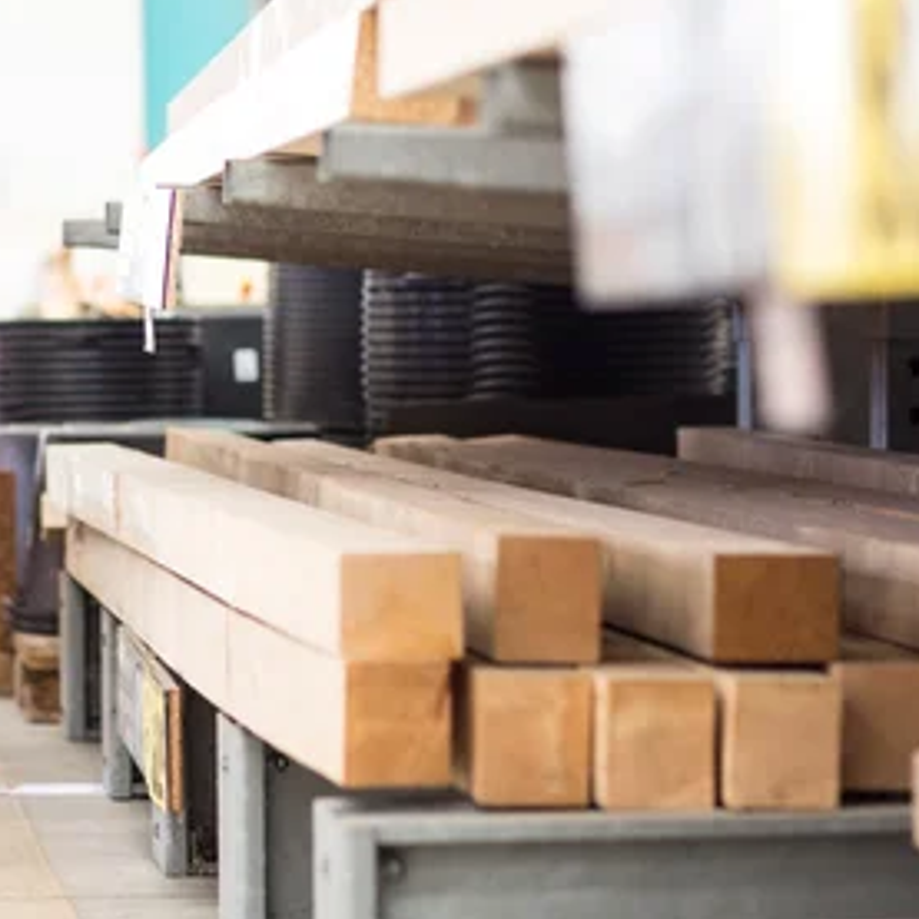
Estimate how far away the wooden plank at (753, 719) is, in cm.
294.5
